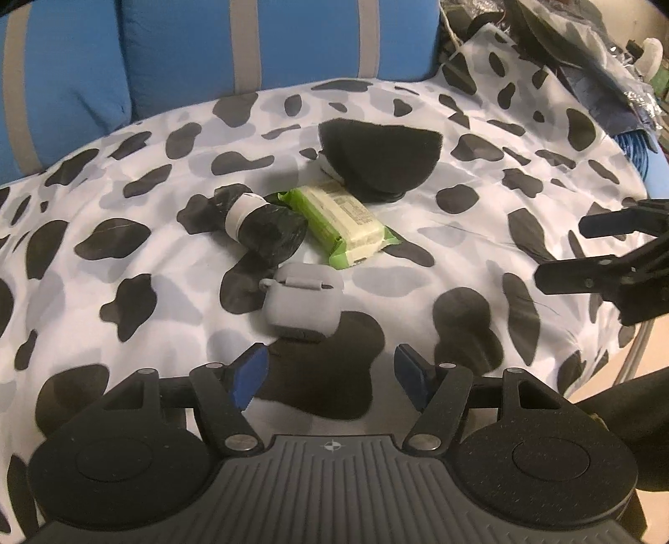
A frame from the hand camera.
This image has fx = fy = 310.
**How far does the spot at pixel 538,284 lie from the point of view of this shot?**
0.15 metres

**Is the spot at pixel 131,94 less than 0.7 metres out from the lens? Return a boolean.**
true

